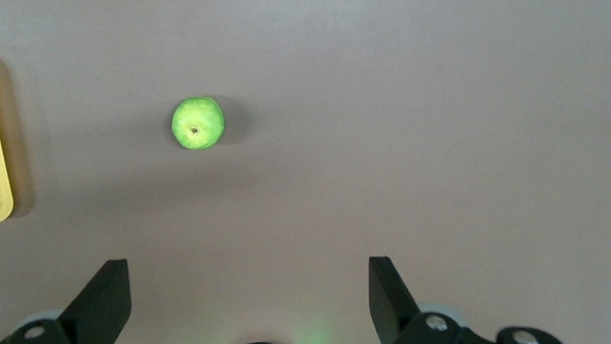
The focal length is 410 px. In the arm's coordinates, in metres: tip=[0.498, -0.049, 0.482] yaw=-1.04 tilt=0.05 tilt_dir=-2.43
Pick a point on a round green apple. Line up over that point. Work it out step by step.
Round green apple: pixel (198, 121)
Spot straight below the gripper: (263, 103)
Gap right in the picture: about -0.093 m
Gap up in the picture: about -0.016 m
Picture right, in the arm's axes = (cos(yaw), sin(yaw)) = (cos(-1.04), sin(-1.04)) = (0.506, -0.862)
Picture up, in the arm's axes = (-sin(yaw), cos(yaw)) = (0.862, 0.506)
Move = gap right * picture right + gap up * picture up = -0.093 * (0.506, -0.862) + (-0.016) * (0.862, 0.506) = (-0.061, 0.072) m
Target = tip + move = (0.498, -0.049) + (-0.061, 0.072) = (0.437, 0.023) m
Distance to move = sqrt((-0.061)^2 + 0.072^2) = 0.094 m
Lined up to begin with (within 0.02 m)? 0.094 >= 0.02, so no
